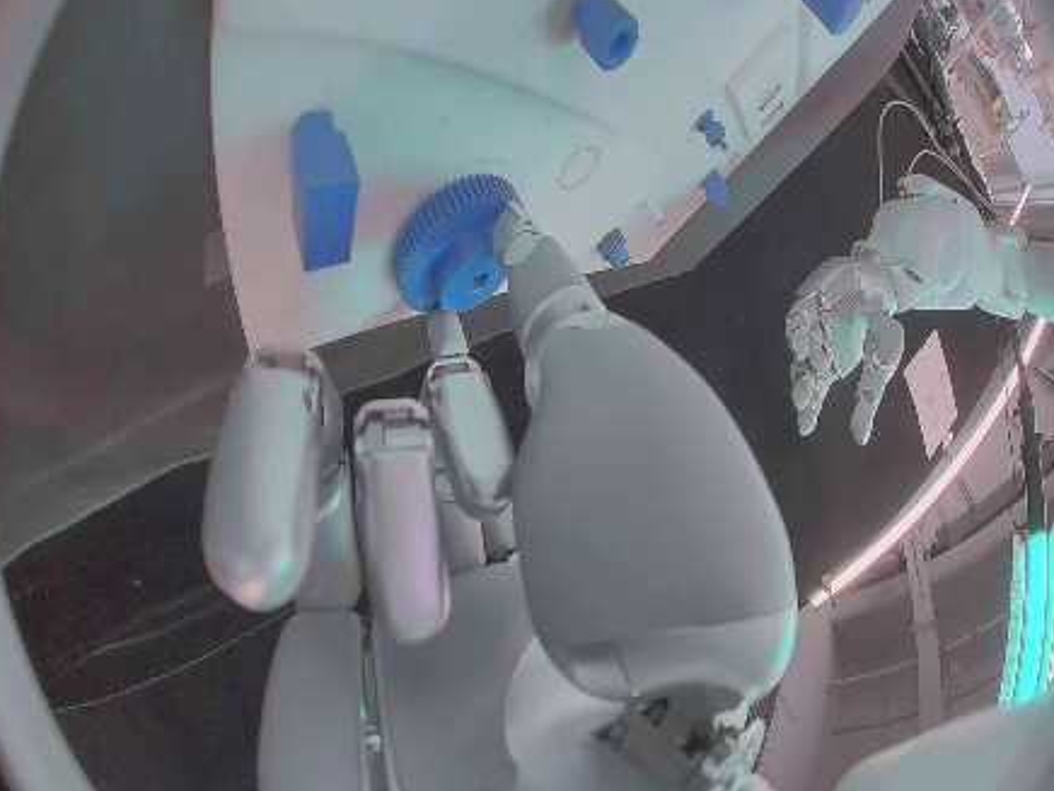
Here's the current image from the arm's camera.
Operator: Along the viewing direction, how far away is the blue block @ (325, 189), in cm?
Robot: 5.5
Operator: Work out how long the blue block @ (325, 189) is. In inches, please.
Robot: 1.2
